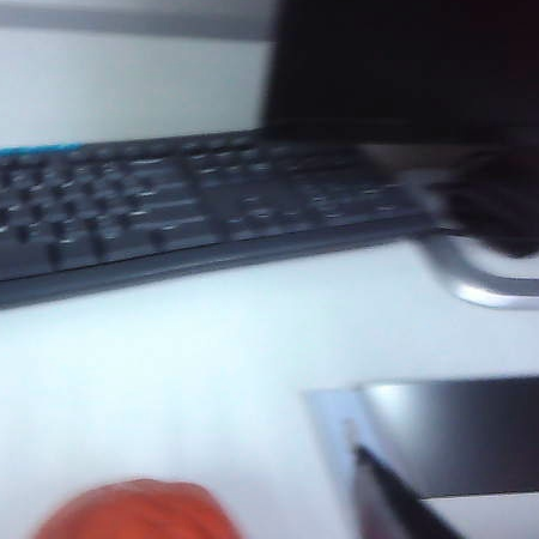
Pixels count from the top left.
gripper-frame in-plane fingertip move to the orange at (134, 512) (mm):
7 to the left / 55 down
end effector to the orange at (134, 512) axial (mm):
31
